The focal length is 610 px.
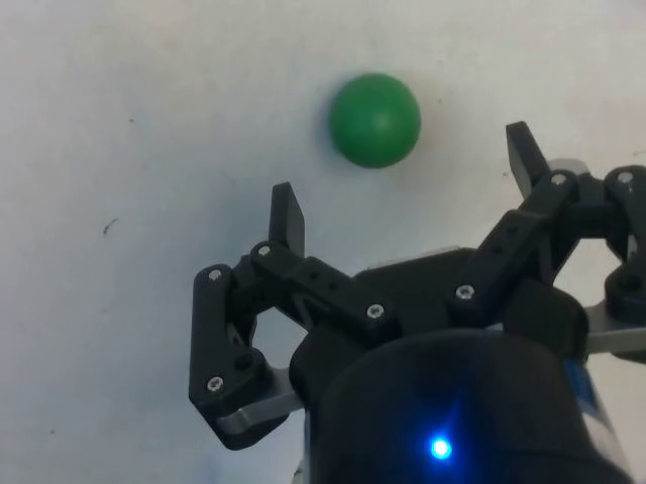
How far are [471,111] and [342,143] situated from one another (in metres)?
0.074

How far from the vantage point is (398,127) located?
0.911ft

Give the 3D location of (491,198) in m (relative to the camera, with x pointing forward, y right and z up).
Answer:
(0.346, 0.093, 0.031)

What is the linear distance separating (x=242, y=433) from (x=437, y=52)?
0.694 ft

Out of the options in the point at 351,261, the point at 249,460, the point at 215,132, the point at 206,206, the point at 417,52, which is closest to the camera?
the point at 417,52

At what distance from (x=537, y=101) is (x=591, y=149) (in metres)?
0.044

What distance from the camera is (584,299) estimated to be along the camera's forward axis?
1.302 feet

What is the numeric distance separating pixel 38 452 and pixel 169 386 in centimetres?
14.0

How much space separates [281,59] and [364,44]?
4.0 centimetres

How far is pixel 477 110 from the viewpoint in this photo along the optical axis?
31.3 centimetres

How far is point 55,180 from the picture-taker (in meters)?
0.336

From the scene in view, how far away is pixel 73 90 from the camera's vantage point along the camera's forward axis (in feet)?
0.997

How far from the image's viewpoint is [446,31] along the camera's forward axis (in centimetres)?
28.8

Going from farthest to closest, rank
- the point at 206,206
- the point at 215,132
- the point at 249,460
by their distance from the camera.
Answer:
the point at 249,460
the point at 206,206
the point at 215,132

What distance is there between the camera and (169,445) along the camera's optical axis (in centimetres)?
49.1

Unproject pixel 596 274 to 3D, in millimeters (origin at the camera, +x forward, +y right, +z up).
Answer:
(383, 168, -13)

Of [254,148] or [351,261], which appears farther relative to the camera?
[351,261]

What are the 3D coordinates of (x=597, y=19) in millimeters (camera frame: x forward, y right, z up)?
(286, 126, 108)

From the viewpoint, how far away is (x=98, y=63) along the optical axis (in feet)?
0.969

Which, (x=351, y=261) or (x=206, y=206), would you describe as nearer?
(x=206, y=206)

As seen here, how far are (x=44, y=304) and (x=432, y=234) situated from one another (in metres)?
0.247

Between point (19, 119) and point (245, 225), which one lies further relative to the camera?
point (245, 225)

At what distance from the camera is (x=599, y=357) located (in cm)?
43.2
